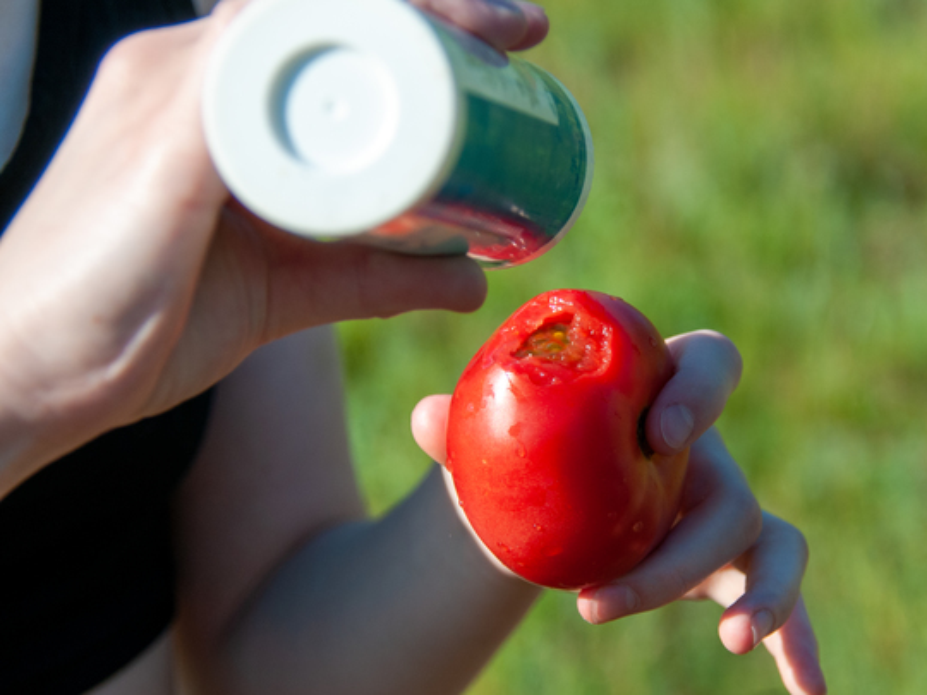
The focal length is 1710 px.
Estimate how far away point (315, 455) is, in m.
0.622
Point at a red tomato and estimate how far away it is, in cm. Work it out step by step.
Position in the image: (563, 441)
Opposite edges: (563, 290), (563, 586)
Size in pixels = 586 - 290 = 296 px
Real size ≈ 8.2 cm
Depth = focal length × real size / size in pixels = 1710 × 8.2 / 296 = 47.4 cm
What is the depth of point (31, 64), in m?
0.514
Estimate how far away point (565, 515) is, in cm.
46.9
